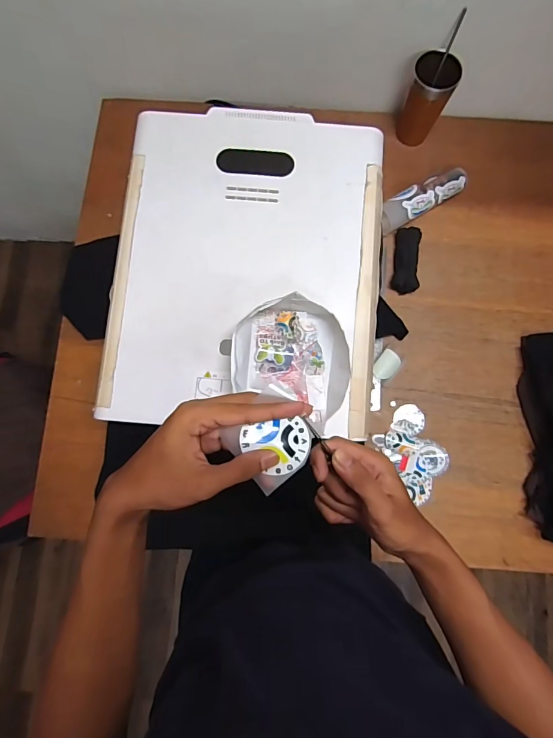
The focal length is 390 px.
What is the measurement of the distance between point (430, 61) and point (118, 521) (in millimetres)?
862

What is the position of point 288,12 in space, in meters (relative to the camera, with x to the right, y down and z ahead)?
(0.025, -0.729, 0.806)

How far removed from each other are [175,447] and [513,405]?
671 millimetres

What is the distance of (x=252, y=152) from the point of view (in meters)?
0.630

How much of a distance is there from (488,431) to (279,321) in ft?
1.510

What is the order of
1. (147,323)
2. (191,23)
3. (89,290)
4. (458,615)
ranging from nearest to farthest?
1. (458,615)
2. (147,323)
3. (89,290)
4. (191,23)

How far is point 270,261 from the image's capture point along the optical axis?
23.59 inches

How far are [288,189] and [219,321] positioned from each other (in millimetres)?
237

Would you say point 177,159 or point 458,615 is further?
point 177,159

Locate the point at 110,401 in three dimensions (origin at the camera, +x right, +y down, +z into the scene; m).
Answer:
(-0.244, 0.047, 0.577)

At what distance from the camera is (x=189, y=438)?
312mm

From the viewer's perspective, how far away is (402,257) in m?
0.761

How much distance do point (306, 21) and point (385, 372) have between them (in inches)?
28.73

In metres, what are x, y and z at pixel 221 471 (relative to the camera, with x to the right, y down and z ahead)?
(-0.044, 0.083, 0.316)

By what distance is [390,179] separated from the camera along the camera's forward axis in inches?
32.21

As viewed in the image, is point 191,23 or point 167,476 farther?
point 191,23

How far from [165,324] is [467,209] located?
2.135 ft

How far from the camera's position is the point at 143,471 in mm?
314

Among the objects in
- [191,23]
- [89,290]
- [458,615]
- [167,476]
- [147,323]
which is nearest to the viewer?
[167,476]

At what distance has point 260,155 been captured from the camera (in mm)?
629

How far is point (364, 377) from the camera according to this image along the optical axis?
58.0 cm

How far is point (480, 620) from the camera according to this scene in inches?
14.12
